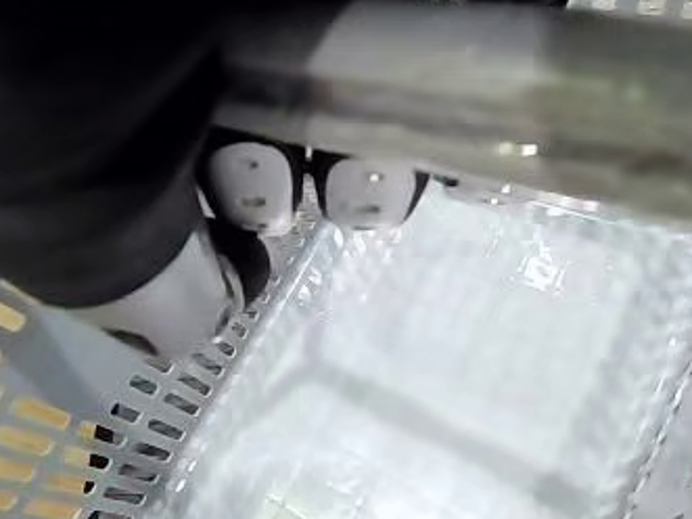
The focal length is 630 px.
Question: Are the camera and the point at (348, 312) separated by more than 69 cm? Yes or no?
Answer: no

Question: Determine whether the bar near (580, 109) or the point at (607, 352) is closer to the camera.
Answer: the bar near (580, 109)

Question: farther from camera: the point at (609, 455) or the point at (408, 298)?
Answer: the point at (408, 298)

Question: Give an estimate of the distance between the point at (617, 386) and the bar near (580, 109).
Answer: around 29.1 cm

